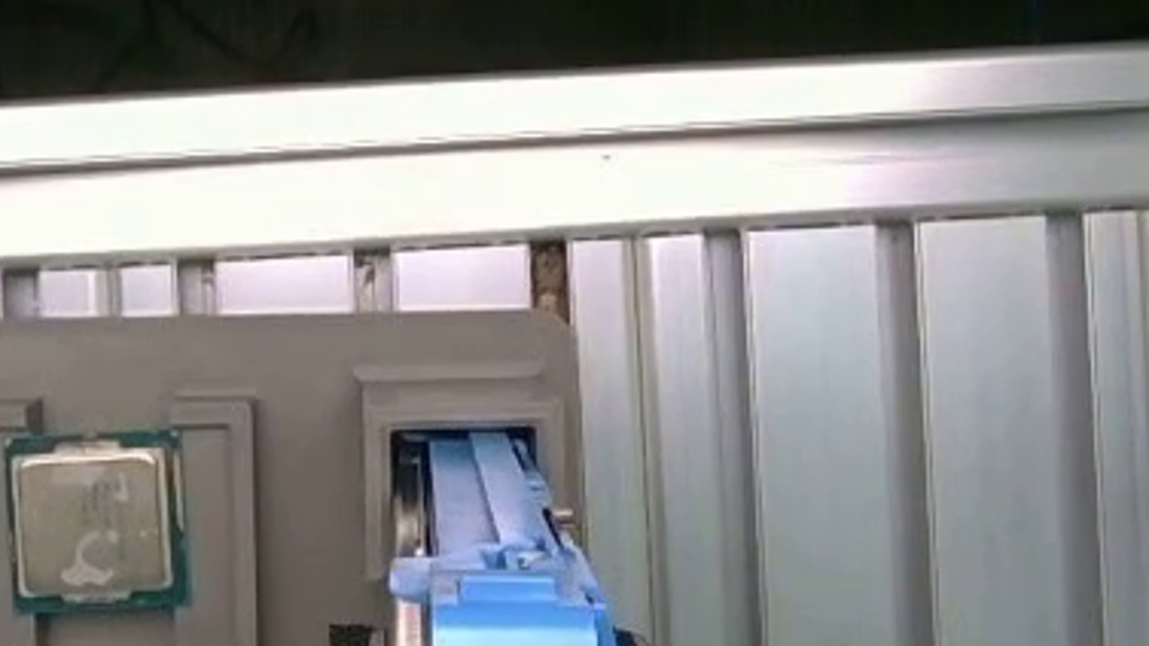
1. Which direction, right or left, would a robot push the grey fixture plate at pixel (297, 388) to get it to the processor at pixel (96, 528)?
left
2. Is the processor at pixel (96, 528) more than 1.5 centimeters wide?
yes
3. Is the grey fixture plate at pixel (297, 388) located up or down from the processor at pixel (96, 528), as seen in the picture?
up
